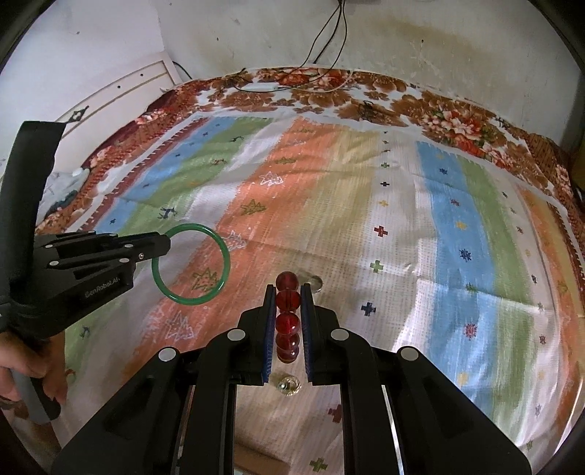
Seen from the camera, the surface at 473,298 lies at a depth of 21 cm.
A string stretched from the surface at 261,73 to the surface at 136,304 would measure 96 cm.
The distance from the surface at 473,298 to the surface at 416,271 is 10 cm.
